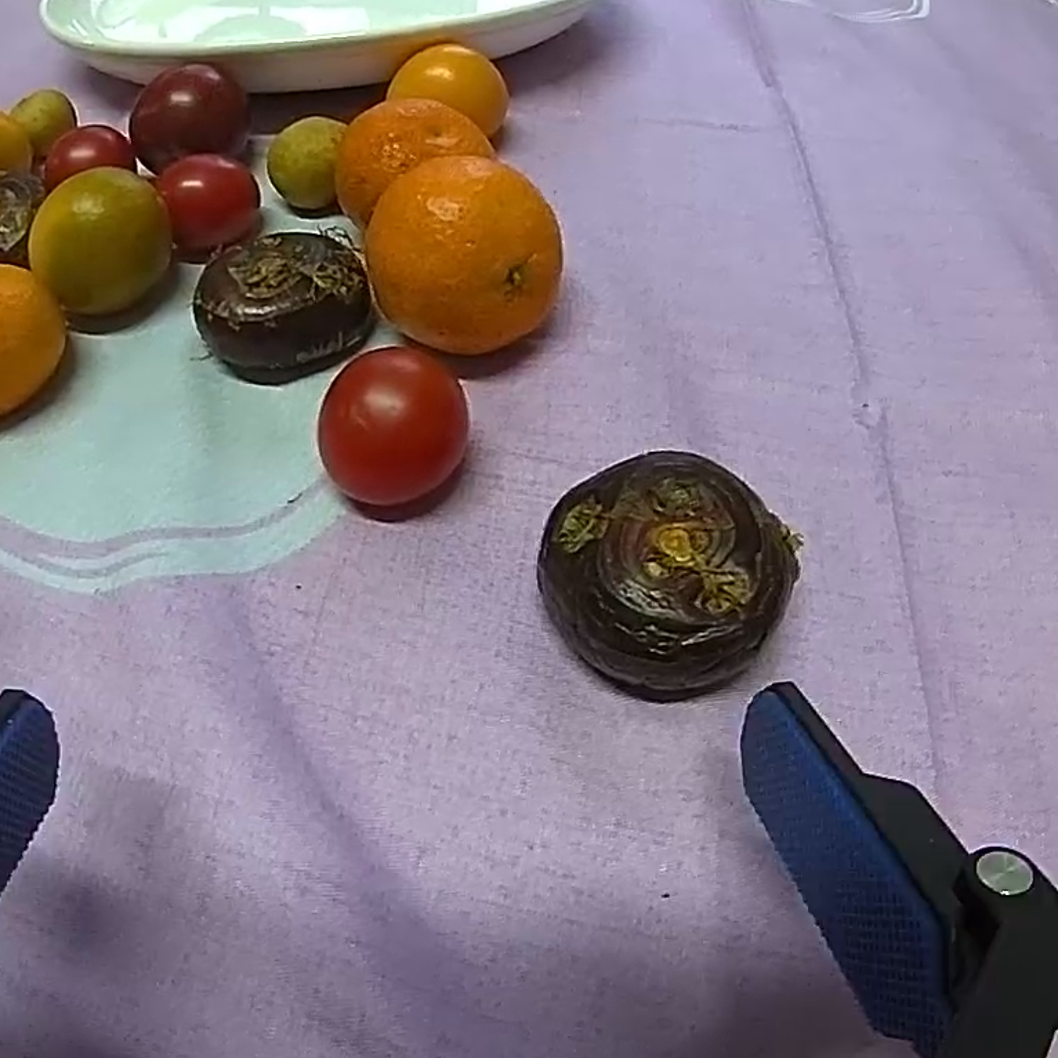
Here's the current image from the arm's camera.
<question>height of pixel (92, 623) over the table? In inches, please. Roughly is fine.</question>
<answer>Its height is 0 inches.</answer>
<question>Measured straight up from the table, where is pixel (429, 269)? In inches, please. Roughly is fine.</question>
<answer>It's 1 inch up.</answer>
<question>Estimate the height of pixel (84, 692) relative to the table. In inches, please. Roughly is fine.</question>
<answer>Its height is 0 inches.</answer>
